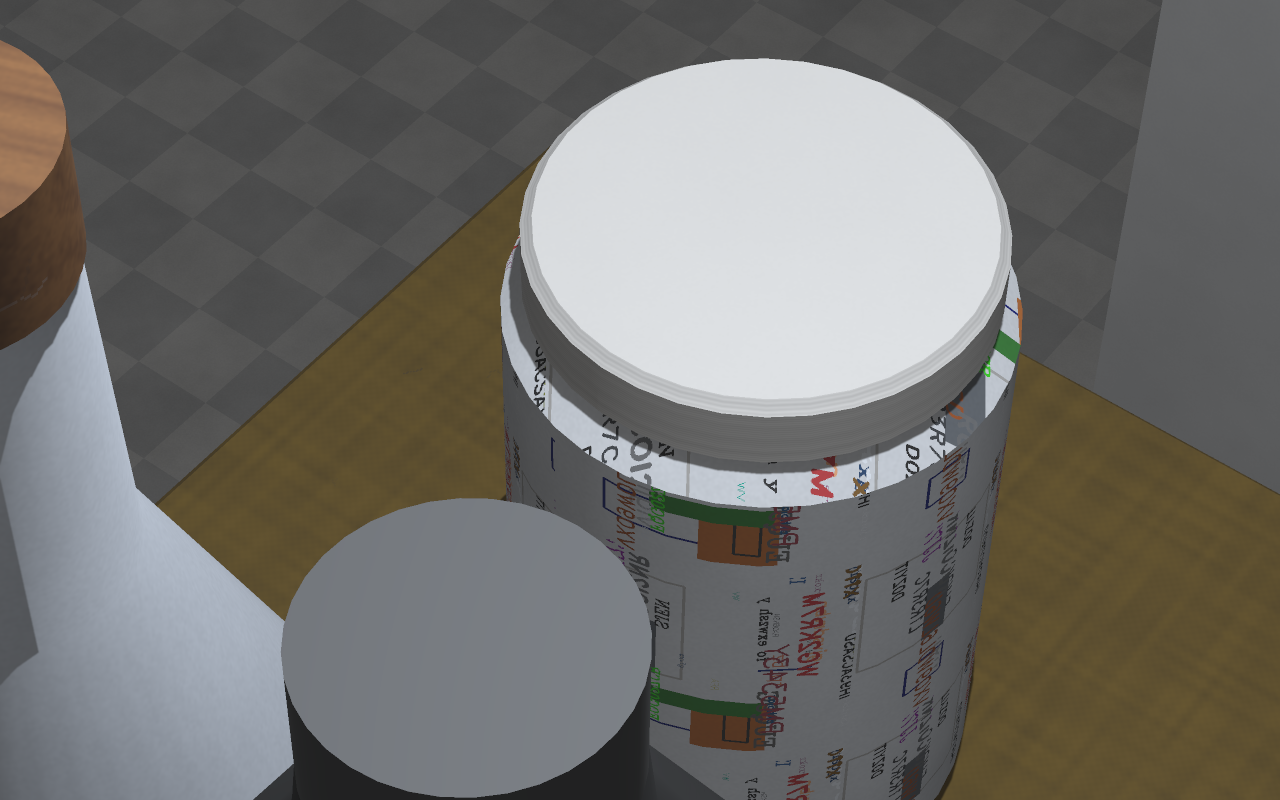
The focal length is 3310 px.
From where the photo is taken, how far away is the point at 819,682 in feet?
1.846

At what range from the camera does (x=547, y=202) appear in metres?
0.539

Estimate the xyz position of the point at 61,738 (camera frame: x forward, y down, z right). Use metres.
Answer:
(0.363, 0.037, -0.063)

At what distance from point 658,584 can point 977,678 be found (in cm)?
12.3

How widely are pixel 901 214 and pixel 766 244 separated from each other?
2.3cm

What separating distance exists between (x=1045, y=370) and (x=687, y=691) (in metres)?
0.166

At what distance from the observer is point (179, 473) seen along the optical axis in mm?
1582

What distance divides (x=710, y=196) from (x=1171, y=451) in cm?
18.1

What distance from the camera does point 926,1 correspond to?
1.805 metres

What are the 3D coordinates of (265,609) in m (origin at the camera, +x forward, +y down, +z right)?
(0.405, 0.026, -0.046)

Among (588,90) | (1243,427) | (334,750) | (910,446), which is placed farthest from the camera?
(588,90)

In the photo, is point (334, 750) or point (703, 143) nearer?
point (334, 750)

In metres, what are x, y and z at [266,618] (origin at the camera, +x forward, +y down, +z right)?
(0.400, 0.026, -0.045)

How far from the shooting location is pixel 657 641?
557 millimetres

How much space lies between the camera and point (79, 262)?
32.9cm

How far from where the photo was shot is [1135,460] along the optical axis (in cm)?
68.5

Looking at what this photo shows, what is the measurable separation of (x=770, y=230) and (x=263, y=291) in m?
1.144

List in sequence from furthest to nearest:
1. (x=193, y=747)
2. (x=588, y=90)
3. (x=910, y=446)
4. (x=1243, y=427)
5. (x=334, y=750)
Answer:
1. (x=588, y=90)
2. (x=1243, y=427)
3. (x=910, y=446)
4. (x=193, y=747)
5. (x=334, y=750)

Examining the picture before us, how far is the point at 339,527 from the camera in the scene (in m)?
0.671

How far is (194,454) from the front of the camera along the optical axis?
1.590m

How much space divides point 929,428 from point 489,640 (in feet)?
0.885

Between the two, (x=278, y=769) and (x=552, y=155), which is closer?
(x=278, y=769)
